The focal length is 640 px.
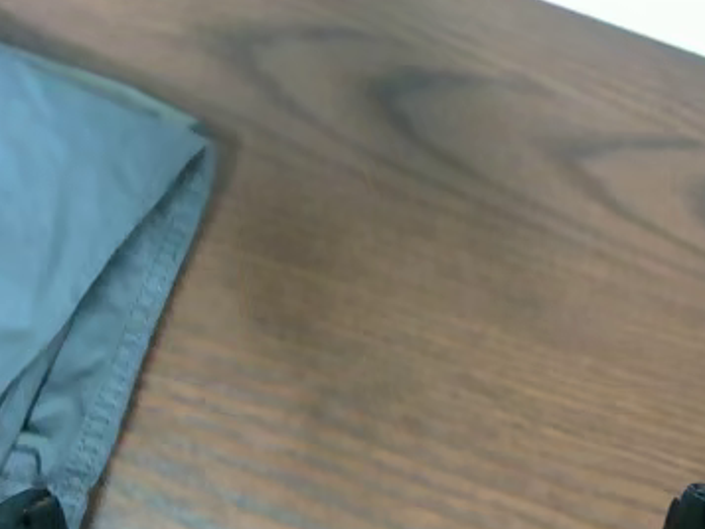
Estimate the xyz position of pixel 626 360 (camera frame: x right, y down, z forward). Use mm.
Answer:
(150, 52, 344)

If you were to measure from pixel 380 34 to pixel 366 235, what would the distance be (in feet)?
0.40

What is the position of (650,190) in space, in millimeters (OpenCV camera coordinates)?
(177, -44, 378)

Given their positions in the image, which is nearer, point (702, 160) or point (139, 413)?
point (139, 413)

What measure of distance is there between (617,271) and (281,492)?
21.9cm

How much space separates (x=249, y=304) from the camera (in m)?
0.32

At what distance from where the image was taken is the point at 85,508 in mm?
256

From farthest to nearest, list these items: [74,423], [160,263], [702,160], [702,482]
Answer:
[702,160] → [702,482] → [160,263] → [74,423]

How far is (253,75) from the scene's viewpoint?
35.2cm

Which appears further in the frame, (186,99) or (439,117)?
(439,117)

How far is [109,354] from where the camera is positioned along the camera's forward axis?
0.886 ft

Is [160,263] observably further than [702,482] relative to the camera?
No

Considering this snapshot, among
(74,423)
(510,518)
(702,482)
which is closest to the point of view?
(74,423)

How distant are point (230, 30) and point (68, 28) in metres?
0.08

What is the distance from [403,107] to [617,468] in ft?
0.74

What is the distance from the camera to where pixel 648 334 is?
1.151 ft

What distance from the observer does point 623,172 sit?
37.7 centimetres

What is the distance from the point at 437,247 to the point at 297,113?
10.4 centimetres

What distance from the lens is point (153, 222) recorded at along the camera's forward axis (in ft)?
0.94

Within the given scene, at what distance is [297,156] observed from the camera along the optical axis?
0.34 m

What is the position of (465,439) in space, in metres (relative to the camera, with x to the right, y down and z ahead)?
(0.056, 0.088, 0.316)

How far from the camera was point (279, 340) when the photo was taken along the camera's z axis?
1.029 ft

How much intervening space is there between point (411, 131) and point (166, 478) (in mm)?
219
